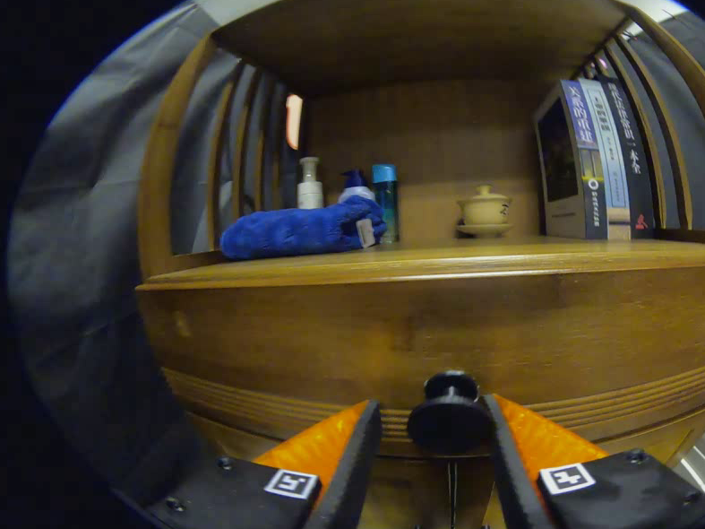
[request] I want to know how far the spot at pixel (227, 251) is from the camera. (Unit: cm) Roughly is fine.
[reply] 34
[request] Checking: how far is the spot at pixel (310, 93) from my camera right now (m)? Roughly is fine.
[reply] 0.54
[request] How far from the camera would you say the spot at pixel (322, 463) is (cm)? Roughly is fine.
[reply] 9
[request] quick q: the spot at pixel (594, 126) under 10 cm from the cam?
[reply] Nope
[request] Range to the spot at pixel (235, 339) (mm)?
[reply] 189
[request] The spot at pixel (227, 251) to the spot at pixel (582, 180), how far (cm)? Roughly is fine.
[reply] 43
